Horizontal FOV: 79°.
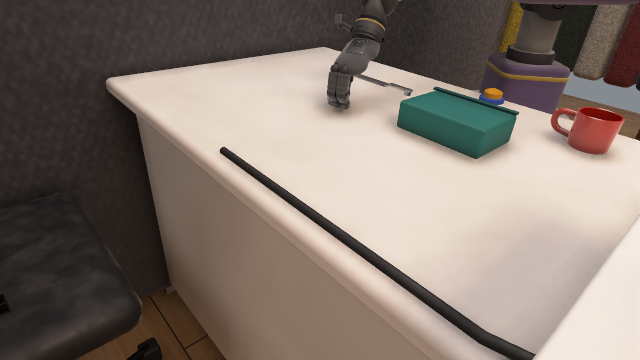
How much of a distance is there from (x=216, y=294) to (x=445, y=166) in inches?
23.59

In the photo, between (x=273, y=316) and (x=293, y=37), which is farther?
(x=293, y=37)

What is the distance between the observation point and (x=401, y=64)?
1.54 metres

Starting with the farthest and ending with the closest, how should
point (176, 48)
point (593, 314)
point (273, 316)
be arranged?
point (176, 48) > point (273, 316) > point (593, 314)

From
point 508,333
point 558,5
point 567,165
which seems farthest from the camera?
point 558,5

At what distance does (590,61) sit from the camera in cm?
173.9

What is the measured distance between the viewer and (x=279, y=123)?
68.8cm

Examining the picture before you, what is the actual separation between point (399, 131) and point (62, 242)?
25.47 inches

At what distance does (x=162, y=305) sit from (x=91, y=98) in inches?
27.69

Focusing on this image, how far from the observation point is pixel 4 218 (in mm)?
770

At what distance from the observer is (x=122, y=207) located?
100.7 centimetres

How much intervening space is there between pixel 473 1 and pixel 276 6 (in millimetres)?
1053

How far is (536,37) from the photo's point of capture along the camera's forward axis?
1.07m

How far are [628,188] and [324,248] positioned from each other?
0.46 m

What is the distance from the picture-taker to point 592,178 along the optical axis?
0.57 metres

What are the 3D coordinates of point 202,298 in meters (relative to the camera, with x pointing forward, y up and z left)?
(0.994, -0.302, 0.300)

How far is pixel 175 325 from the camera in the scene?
1188 millimetres

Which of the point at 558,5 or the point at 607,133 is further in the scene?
the point at 558,5

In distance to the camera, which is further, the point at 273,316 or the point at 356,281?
the point at 273,316

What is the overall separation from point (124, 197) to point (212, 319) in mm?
384

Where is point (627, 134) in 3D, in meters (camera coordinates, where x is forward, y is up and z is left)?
(2.711, 0.316, -2.139)

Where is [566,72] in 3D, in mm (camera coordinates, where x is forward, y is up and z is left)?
(1076, 297, -680)

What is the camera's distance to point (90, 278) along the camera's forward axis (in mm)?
647
